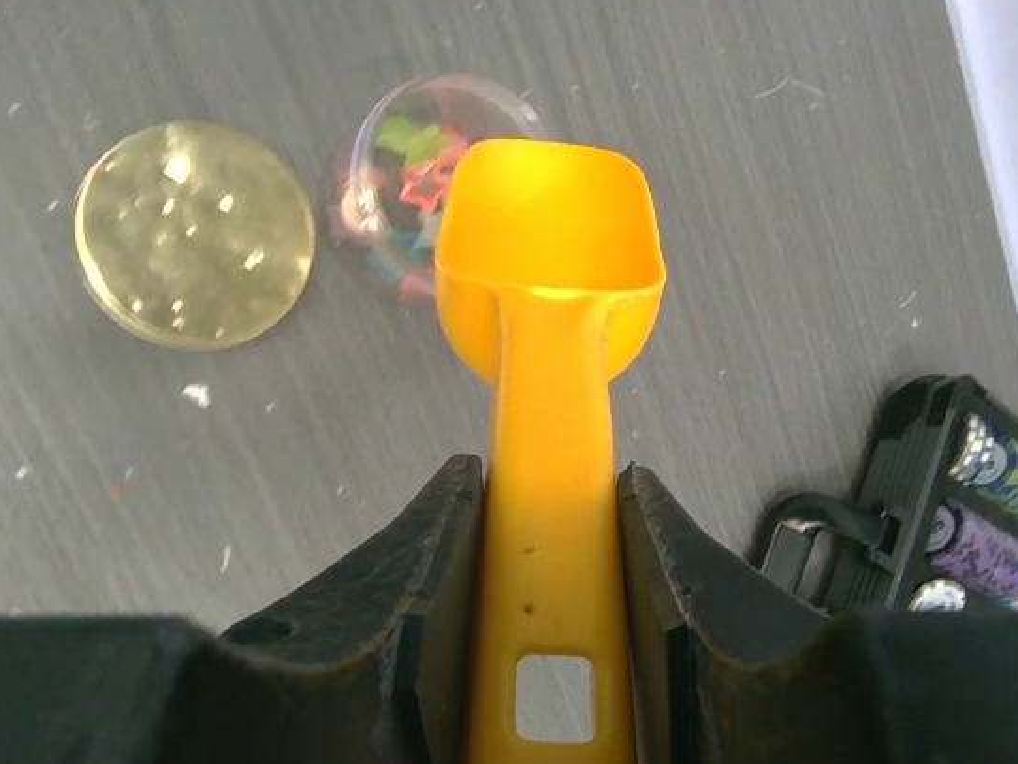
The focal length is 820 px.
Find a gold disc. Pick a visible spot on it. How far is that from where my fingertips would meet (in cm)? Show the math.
Where the fingertips would meet: at (551, 478), depth ≈ 14.9 cm
Gold disc: at (192, 207), depth ≈ 30.0 cm
Ahead = object depth − fingertip depth = 30.0 − 14.9 = 15.1 cm
Right of the fingertips ≈ -13.6 cm
Down from the fingertips ≈ -8.1 cm
Distance = √(ahead² + right² + down²) = √(15.1² + (-13.6)² + (-8.1)²) = 21.9 cm
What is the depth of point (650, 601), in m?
0.087
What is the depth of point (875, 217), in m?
0.500
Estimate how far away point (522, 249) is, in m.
0.215
